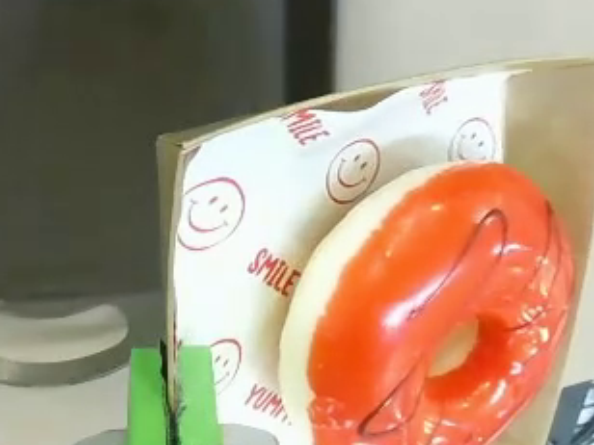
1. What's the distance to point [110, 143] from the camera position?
31.9 cm from the camera.
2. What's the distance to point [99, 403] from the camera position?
38.6 cm from the camera.
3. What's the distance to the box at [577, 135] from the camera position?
17.9 cm from the camera.
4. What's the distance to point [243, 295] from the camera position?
15.2 cm from the camera.
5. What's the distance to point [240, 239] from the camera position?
14.5 cm from the camera.
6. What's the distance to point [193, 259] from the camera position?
14.0 cm from the camera.
